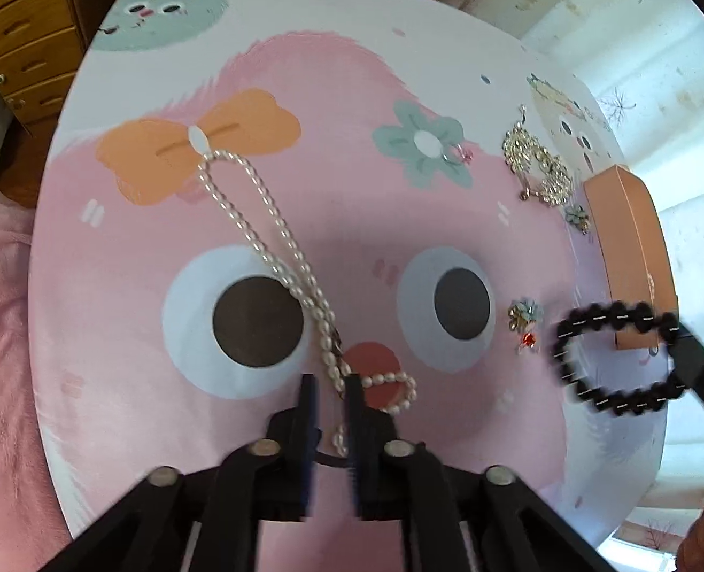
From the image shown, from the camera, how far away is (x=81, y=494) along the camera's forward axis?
93 mm

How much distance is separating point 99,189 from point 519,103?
0.346 meters

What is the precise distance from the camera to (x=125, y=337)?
12.0 cm

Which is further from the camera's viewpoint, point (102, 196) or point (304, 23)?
point (304, 23)

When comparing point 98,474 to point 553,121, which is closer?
point 98,474

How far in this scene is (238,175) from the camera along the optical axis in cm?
15.1

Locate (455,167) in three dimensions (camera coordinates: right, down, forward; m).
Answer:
(0.069, -0.079, 0.201)

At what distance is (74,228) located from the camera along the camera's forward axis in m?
0.118

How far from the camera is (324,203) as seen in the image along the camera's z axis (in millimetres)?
164

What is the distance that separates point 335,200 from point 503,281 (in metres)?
0.116

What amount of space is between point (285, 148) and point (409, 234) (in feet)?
0.268

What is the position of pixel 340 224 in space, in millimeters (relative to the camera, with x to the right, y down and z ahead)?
(-6, -31, 164)

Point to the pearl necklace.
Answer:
(273, 238)

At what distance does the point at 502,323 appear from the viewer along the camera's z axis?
189 mm

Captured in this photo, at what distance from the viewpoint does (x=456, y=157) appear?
20.4cm

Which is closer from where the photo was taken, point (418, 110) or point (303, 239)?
point (303, 239)

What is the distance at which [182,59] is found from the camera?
6.03 inches

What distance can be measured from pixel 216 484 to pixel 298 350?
0.089 meters
